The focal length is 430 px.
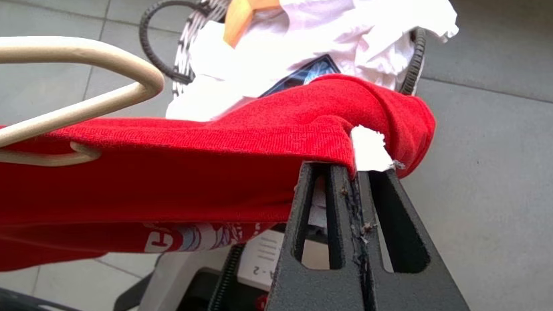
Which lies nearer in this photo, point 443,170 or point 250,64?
point 250,64

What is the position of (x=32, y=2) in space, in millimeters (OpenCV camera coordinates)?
(-690, -435, 1272)

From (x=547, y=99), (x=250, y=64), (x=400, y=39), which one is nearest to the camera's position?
(x=400, y=39)

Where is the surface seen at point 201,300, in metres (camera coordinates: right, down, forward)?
(-0.127, 0.250, 0.757)

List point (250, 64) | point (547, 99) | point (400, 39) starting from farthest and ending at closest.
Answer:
point (547, 99) → point (250, 64) → point (400, 39)

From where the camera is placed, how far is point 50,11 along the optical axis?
1247 mm

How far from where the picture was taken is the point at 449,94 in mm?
872

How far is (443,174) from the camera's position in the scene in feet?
2.832

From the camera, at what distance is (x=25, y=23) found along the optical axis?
4.184 feet

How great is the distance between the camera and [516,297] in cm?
80.0

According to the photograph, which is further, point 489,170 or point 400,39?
point 489,170

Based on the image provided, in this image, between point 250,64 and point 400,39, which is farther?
point 250,64

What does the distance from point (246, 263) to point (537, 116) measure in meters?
0.624

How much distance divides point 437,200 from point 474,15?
15.46 inches

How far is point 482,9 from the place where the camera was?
86.4 cm

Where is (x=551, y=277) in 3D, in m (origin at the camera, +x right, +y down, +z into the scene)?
(0.524, 0.233, 0.783)

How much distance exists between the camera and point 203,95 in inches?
26.77

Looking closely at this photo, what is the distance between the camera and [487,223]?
82.7 centimetres

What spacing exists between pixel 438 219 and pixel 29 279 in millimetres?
1068

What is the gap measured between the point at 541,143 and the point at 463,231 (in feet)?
0.754

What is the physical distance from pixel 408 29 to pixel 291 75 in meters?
0.172

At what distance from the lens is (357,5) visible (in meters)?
0.585

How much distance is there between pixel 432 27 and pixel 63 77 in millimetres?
1034
